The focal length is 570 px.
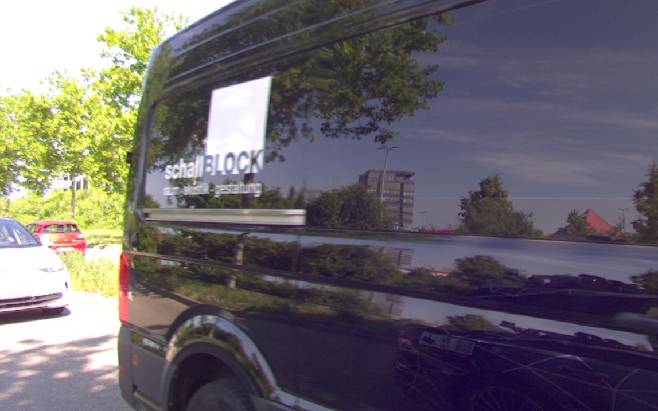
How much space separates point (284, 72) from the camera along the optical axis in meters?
2.46

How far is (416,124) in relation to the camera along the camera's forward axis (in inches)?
72.6

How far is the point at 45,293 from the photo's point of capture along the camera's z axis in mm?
8925

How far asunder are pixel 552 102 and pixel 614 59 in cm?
20

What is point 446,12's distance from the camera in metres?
1.78

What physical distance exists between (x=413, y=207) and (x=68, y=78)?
143 feet

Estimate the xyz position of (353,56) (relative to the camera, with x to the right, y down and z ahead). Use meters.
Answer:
(0.10, -0.55, 2.18)

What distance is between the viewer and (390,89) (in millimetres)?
2004

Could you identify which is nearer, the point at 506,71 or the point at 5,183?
the point at 506,71

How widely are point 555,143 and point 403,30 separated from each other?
29.6 inches

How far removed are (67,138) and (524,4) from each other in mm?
40043

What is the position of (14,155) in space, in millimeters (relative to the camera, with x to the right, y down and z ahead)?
(-24938, -3903, 49696)

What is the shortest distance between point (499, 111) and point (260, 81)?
129 centimetres

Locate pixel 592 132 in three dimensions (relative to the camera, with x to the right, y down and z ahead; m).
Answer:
(0.68, -0.19, 1.41)

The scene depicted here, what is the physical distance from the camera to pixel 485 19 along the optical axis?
1.76 meters

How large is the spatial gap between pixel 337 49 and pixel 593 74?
1.03 m

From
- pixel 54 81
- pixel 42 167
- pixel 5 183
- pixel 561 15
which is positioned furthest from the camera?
pixel 5 183

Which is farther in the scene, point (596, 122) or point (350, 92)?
point (350, 92)

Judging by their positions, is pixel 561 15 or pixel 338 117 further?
pixel 338 117

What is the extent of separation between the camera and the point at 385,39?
205cm

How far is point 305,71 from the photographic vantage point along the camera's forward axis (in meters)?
2.30

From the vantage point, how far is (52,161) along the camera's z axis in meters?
42.6

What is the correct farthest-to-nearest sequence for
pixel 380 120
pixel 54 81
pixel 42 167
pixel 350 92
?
pixel 42 167 > pixel 54 81 > pixel 350 92 > pixel 380 120
